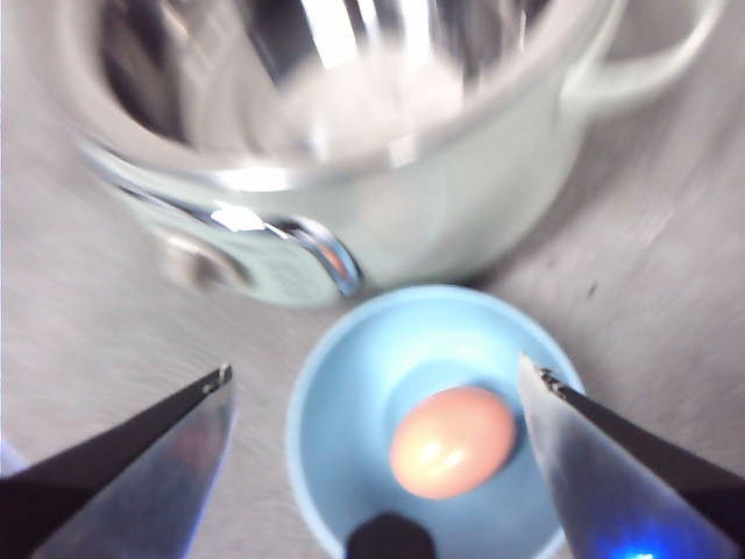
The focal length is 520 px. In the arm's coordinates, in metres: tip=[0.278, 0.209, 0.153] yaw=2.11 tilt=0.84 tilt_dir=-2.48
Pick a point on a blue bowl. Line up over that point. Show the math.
Blue bowl: pixel (339, 384)
Spot straight below the gripper: (411, 444)
Error right in the image: about -0.033 m
Error up in the image: about 0.027 m
Image right, in the arm's axes = (cos(yaw), sin(yaw)) = (cos(2.11), sin(2.11)) = (-0.513, 0.858)
Image up, in the arm's axes = (-sin(yaw), cos(yaw)) = (-0.858, -0.513)
Move = error right * image right + error up * image up = -0.033 * (-0.513, 0.858) + 0.027 * (-0.858, -0.513) = (-0.006, -0.042) m
Goal = tip + move = (0.278, 0.209) + (-0.006, -0.042) = (0.272, 0.167) m
Distance to move = sqrt((-0.006)^2 + (-0.042)^2) = 0.042 m
Lined up before moving (within 0.02 m)? 0.042 >= 0.02, so no
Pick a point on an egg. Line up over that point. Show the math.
Egg: pixel (454, 441)
Spot straight below the gripper: (411, 444)
Error right in the image: about 0.018 m
Error up in the image: about 0.001 m
Image right, in the arm's axes = (cos(yaw), sin(yaw)) = (cos(2.11), sin(2.11)) = (-0.513, 0.858)
Image up, in the arm's axes = (-sin(yaw), cos(yaw)) = (-0.858, -0.513)
Move = error right * image right + error up * image up = 0.018 * (-0.513, 0.858) + 0.001 * (-0.858, -0.513) = (-0.010, 0.015) m
Goal = tip + move = (0.278, 0.209) + (-0.010, 0.015) = (0.268, 0.224) m
Distance to move = sqrt((-0.010)^2 + 0.015^2) = 0.018 m
Lined up before moving (within 0.02 m)? 0.018 < 0.02, so yes
